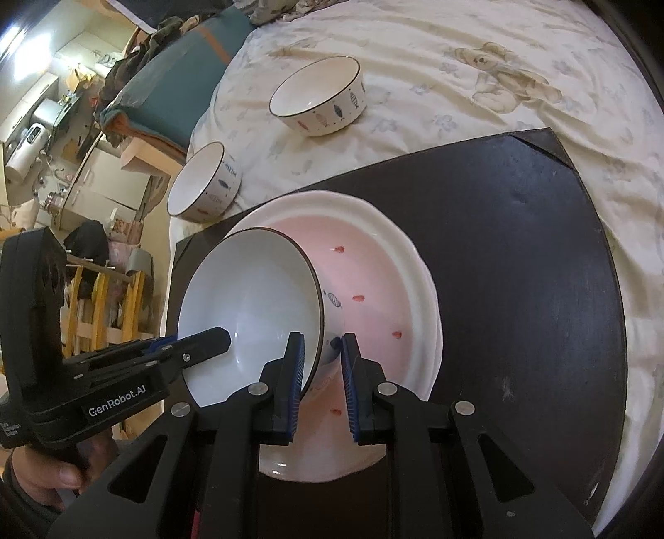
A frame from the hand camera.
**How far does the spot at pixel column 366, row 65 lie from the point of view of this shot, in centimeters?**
about 24.6 cm

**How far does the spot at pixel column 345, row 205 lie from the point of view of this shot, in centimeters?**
about 15.3 cm

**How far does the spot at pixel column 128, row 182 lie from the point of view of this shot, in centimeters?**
about 178.8 cm

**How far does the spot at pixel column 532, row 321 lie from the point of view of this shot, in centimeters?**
about 11.5 cm

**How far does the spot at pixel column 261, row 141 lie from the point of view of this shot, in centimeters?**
about 30.4 cm

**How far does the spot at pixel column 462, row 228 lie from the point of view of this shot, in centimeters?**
about 15.3 cm

